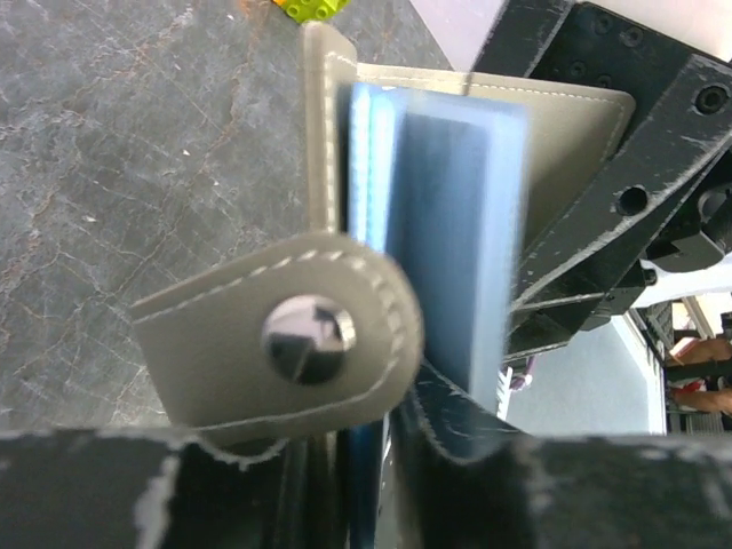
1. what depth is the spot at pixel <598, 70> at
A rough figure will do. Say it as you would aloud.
sixteen centimetres
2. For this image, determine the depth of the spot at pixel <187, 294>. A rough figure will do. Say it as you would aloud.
seven centimetres
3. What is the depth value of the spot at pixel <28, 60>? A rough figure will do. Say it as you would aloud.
twenty-four centimetres
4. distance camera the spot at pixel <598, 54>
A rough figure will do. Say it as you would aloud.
sixteen centimetres
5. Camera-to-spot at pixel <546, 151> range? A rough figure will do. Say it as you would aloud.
fifteen centimetres
